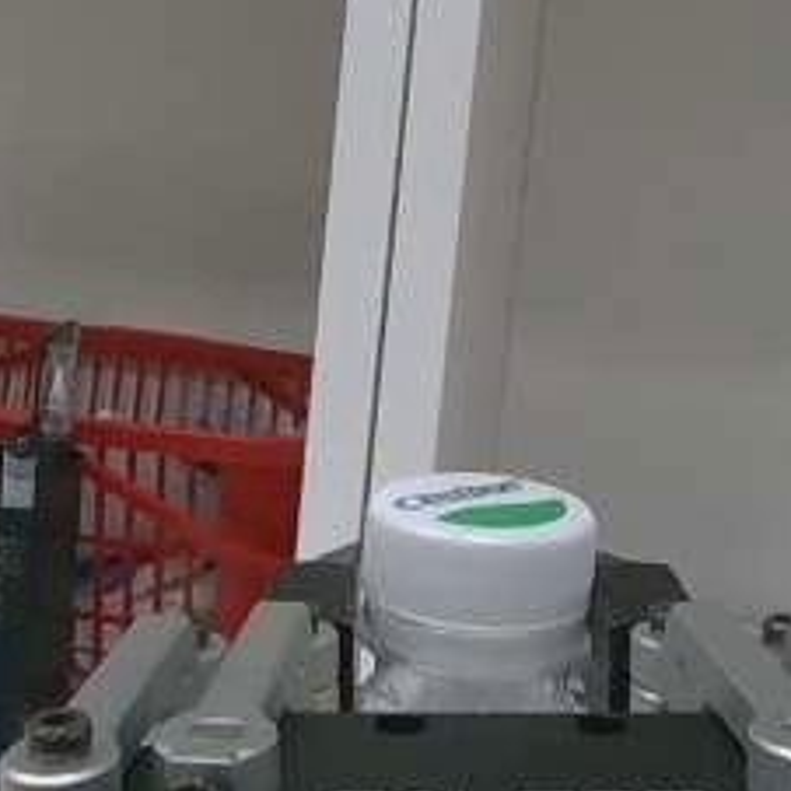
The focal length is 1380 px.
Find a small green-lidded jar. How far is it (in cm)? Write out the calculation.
Position in the image: (477, 572)
Endpoints: (358, 593), (589, 593)
Size in pixels = 589 - 358 = 231 px
Physical size ≈ 3.2 cm
Depth = focal length × physical size / size in pixels = 1380 × 3.2 / 231 = 19.1 cm
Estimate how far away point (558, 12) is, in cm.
60.6
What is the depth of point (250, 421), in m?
0.62
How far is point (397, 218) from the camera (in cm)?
38.6
